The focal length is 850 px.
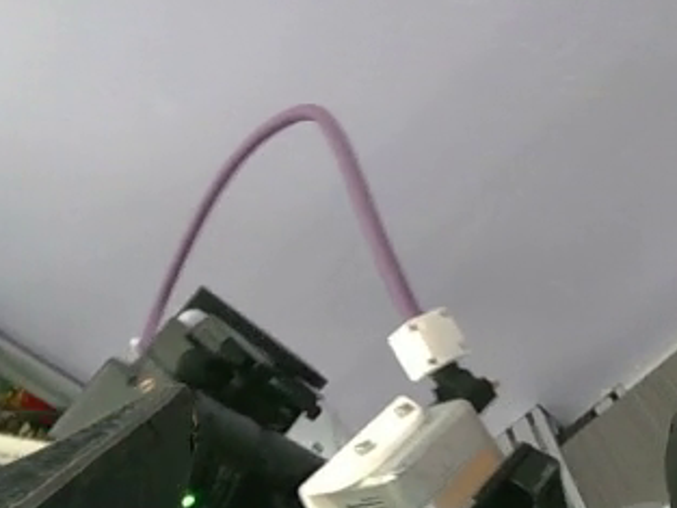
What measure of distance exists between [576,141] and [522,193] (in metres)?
0.072

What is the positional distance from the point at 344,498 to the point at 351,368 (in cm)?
65.3

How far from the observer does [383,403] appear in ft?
3.037

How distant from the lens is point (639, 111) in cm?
79.7

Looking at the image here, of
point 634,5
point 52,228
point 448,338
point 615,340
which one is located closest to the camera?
point 448,338

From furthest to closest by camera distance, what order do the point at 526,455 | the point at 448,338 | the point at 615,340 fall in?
the point at 615,340, the point at 526,455, the point at 448,338

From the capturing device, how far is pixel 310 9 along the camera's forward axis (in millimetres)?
742

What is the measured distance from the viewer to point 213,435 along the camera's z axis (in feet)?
0.960

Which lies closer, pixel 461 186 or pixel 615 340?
pixel 461 186

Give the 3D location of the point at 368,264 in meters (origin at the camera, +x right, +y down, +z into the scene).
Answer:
(0.032, 0.011, 0.853)

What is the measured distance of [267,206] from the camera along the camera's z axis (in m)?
0.819

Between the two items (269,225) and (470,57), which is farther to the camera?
(269,225)

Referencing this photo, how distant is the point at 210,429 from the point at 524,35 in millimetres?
574

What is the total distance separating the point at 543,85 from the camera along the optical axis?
782 mm

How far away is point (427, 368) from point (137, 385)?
0.347 ft

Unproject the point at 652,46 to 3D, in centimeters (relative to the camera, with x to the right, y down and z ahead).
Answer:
(29.1, -19.3, 77.0)

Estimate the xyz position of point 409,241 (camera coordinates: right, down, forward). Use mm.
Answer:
(72, -12, 844)

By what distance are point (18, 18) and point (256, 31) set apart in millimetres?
190

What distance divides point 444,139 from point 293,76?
0.150 metres

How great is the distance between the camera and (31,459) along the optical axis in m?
0.112

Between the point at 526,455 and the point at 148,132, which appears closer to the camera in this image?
the point at 526,455

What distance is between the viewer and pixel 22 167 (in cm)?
78.8

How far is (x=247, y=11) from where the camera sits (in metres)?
0.740
